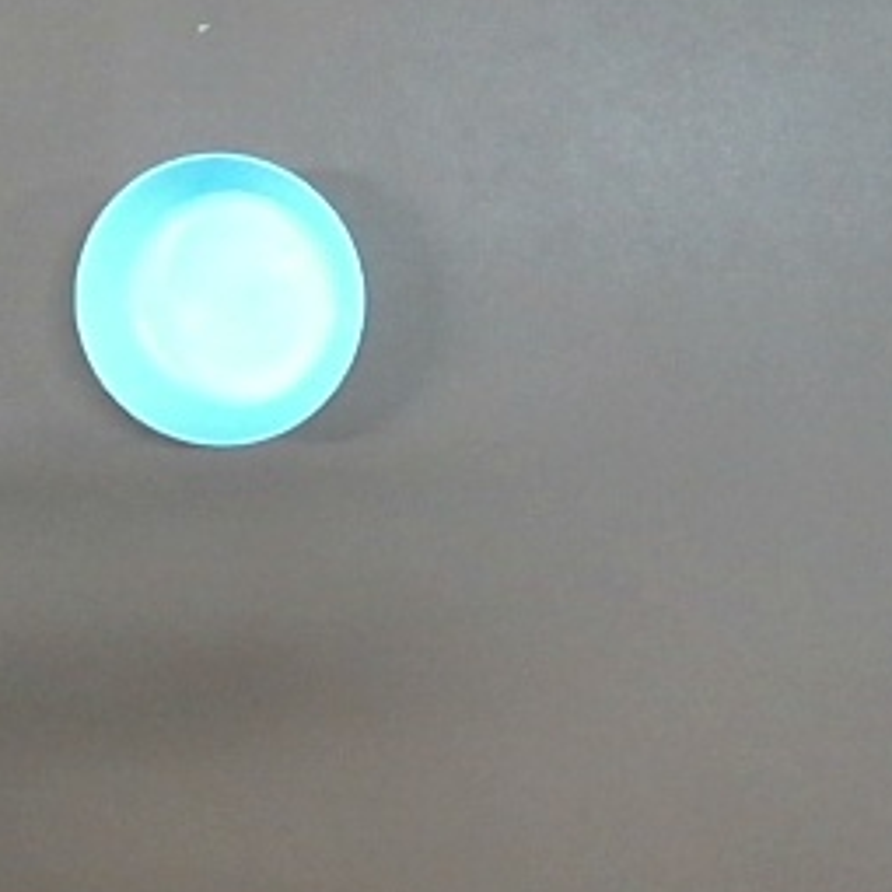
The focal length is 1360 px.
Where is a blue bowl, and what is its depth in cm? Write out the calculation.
Pixel: (222, 281)
Opposite edges: (218, 155), (218, 446)
Span in pixels = 446 - 155 = 291 px
Real span: about 12.2 cm
Depth = focal length * real span / span in pixels = 1360 * 12.2 / 291 = 57.0 cm
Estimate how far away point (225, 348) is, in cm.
60.0
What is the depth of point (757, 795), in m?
0.629
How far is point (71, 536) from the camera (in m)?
0.623
